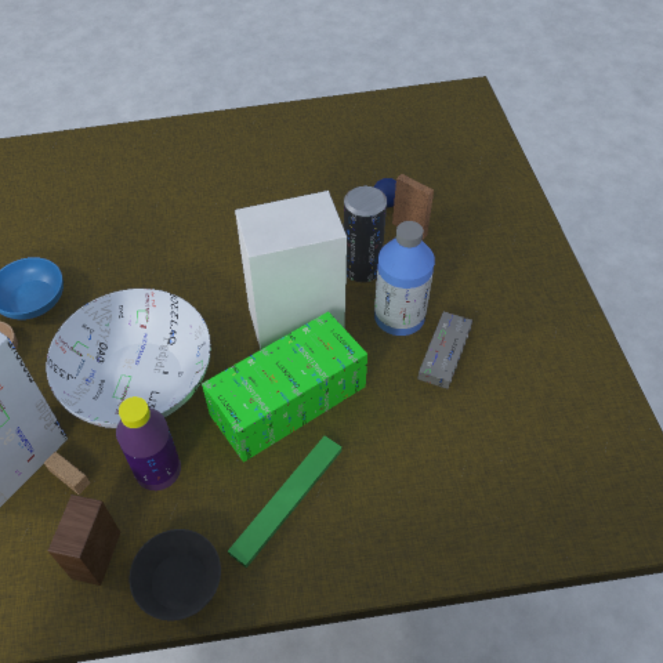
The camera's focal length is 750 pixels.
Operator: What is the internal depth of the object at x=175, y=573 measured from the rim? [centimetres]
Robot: roughly 2.6 cm
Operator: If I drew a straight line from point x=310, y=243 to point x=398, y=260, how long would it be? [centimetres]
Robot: roughly 11.8 cm
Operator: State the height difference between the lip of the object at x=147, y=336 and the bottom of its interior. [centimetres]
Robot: roughly 5.8 cm
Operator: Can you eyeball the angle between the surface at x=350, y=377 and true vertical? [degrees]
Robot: roughly 0 degrees
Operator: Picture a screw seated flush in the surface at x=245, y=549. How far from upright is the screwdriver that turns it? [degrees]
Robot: roughly 1 degree
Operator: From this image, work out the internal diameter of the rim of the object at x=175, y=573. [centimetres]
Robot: roughly 9.1 cm
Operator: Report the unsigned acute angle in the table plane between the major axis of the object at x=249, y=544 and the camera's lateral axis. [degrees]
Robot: roughly 54 degrees
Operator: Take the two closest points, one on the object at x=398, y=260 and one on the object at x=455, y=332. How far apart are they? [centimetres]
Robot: roughly 1.9 cm
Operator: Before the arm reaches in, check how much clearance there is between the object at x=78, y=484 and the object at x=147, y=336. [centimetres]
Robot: roughly 4.8 cm
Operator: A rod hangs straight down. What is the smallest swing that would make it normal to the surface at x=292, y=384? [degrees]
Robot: roughly 0 degrees
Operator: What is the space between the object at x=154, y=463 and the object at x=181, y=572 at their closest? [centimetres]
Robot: roughly 6.4 cm
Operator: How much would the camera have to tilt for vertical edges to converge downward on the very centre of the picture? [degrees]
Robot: roughly 36 degrees
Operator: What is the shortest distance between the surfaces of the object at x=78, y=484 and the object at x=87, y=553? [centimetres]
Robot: roughly 4.3 cm
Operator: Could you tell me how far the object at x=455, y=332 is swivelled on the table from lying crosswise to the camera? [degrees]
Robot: roughly 68 degrees
